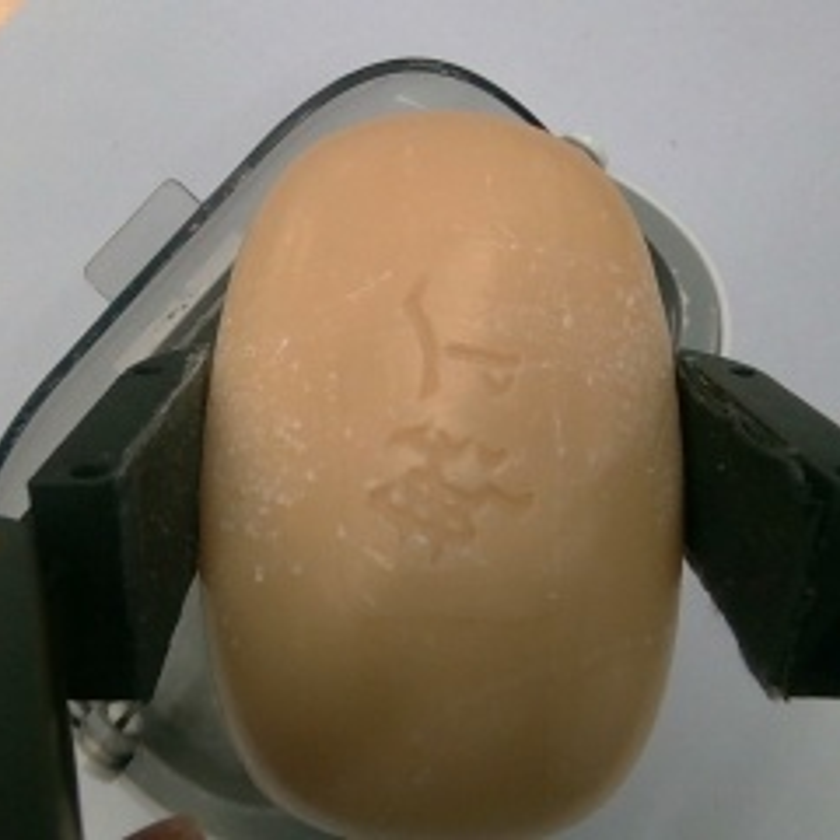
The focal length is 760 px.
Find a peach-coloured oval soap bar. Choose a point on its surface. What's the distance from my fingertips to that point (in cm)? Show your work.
Where the fingertips would meet: pixel (422, 387), depth ≈ 10.8 cm
Peach-coloured oval soap bar: pixel (442, 453), depth ≈ 7.5 cm
Forward = object depth − fingertip depth = 7.5 − 10.8 = -3.3 cm
Right of the fingertips ≈ 0.1 cm
Down from the fingertips ≈ 0.8 cm
Total distance = √(forward² + right² + down²) = √((-3.3)² + 0.1² + 0.8²) = 3.4 cm
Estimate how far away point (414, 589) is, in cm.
7.4
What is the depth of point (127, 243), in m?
0.108
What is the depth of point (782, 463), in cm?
7.4
